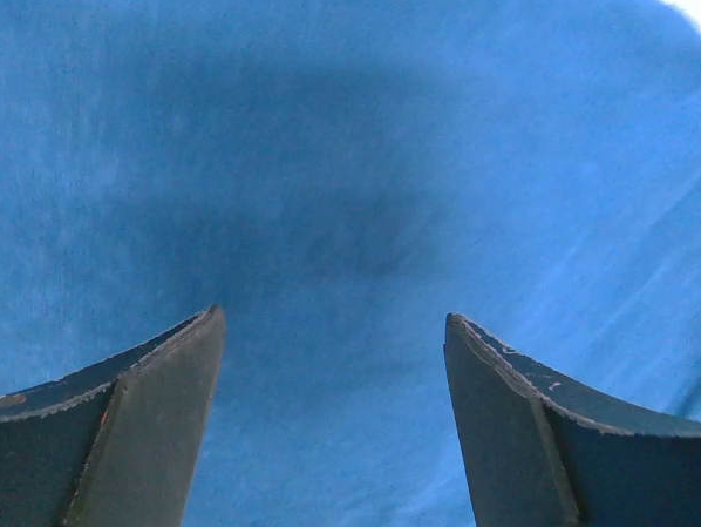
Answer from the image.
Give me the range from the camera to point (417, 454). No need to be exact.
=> 11 inches
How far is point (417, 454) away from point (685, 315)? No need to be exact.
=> 10 inches
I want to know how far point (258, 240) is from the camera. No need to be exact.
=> 8 inches
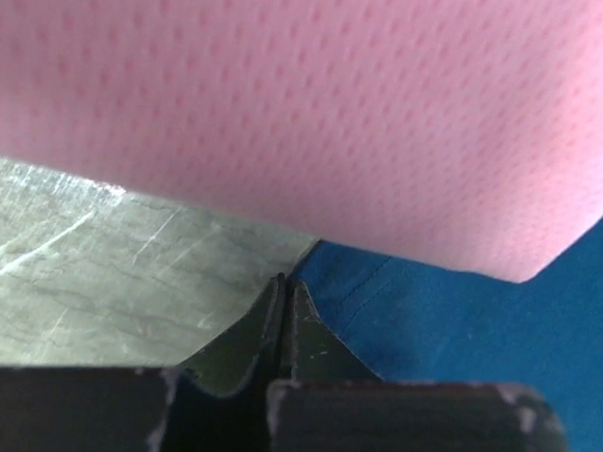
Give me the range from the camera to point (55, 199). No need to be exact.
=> 5 inches
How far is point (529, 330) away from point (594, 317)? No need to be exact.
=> 1 inch
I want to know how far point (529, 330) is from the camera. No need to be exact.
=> 7 inches
